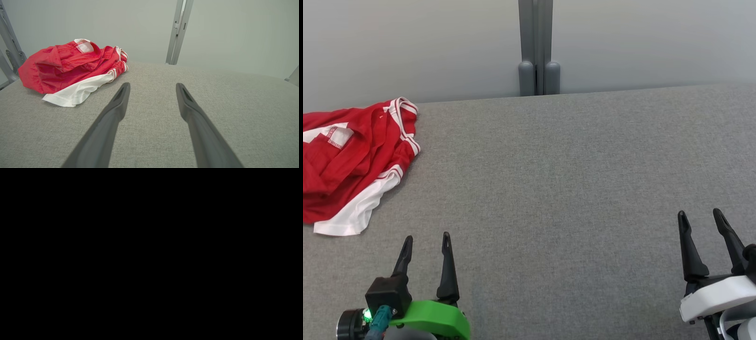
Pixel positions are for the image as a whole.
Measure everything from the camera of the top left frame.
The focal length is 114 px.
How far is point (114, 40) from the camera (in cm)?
70.2
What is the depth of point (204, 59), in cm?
76.0
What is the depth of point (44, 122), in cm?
19.6
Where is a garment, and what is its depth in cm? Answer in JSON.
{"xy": [70, 67], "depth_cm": 24.1}
